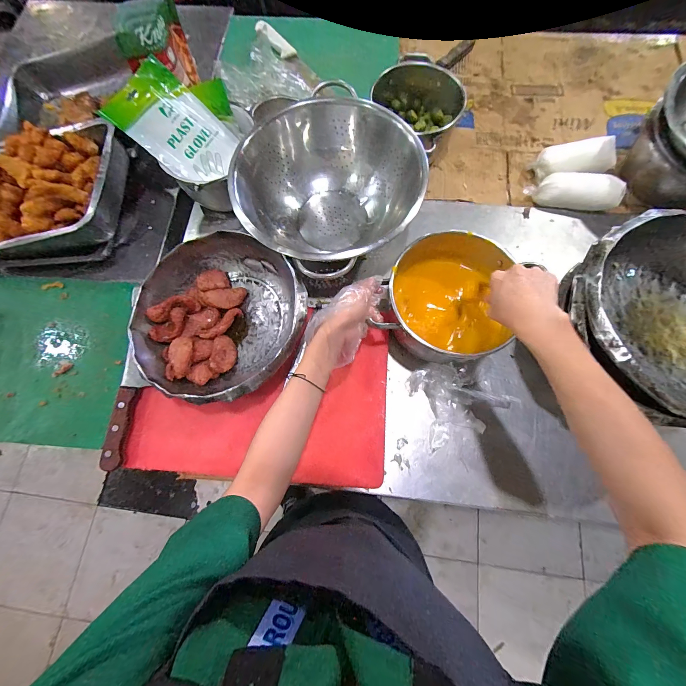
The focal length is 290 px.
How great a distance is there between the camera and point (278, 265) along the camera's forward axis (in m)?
0.51

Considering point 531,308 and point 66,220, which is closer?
point 531,308

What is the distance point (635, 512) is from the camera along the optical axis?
0.25 m

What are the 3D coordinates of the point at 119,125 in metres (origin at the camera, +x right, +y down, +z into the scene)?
(-0.388, -0.377, 0.507)

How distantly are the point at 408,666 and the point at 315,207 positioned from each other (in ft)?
2.18

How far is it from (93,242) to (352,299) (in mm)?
487

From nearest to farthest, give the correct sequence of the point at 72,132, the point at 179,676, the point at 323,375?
the point at 179,676, the point at 323,375, the point at 72,132

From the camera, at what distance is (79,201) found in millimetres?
514

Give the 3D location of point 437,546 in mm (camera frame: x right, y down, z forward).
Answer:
(394, 845, 1217)

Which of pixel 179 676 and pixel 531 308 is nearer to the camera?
pixel 179 676

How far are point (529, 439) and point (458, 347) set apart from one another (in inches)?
7.99

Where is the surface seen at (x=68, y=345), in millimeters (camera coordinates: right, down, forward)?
(-490, 4, 523)

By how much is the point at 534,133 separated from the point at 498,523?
137.0cm

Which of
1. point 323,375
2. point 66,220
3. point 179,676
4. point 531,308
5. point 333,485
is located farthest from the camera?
point 66,220

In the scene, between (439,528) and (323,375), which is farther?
(439,528)

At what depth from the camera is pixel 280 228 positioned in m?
0.58

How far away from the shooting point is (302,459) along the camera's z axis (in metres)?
0.47

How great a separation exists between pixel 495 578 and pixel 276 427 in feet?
4.50

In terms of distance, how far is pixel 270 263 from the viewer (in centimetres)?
51.6

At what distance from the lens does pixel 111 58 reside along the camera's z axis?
2.689 ft

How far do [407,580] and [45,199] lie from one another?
76.8 centimetres

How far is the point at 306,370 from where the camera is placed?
370 mm

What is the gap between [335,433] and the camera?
0.48 m
